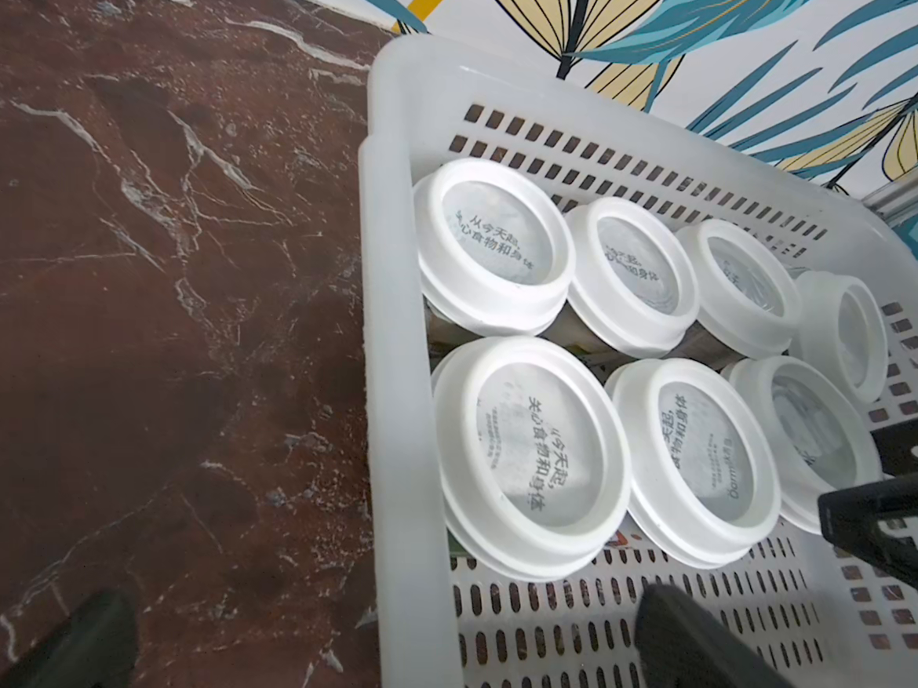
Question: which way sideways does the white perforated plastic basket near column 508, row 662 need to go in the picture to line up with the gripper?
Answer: left

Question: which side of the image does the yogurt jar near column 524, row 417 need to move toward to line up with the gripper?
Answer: left

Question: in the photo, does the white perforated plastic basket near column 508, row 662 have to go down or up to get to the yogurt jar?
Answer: up

